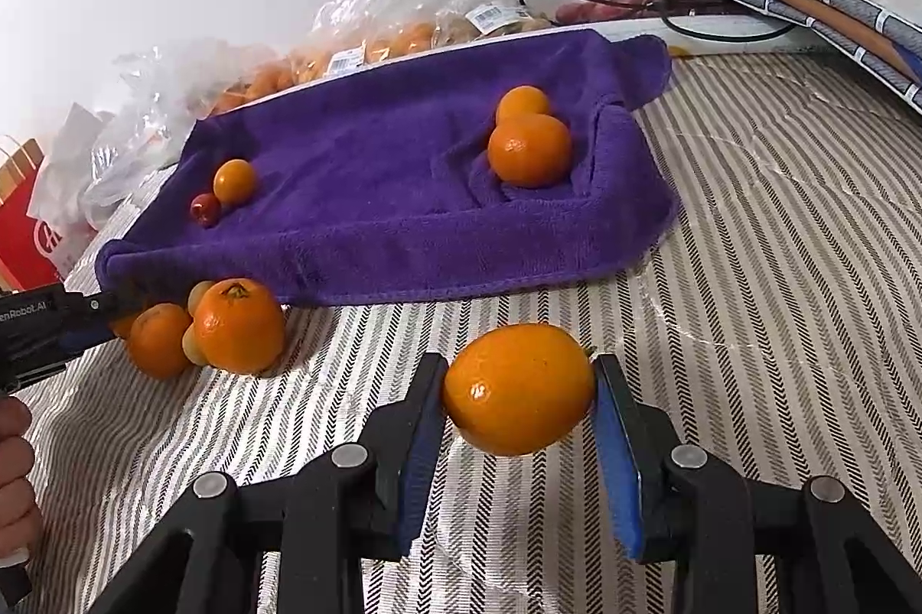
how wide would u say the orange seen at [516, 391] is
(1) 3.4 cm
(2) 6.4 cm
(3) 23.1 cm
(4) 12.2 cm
(1) 3.4 cm
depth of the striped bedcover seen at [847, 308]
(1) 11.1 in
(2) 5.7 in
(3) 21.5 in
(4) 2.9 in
(2) 5.7 in
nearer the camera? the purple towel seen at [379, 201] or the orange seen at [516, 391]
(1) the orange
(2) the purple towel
(1) the orange
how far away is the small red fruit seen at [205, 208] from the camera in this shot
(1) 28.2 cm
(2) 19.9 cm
(1) 28.2 cm
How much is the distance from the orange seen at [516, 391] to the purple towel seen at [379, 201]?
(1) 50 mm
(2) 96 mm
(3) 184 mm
(3) 184 mm
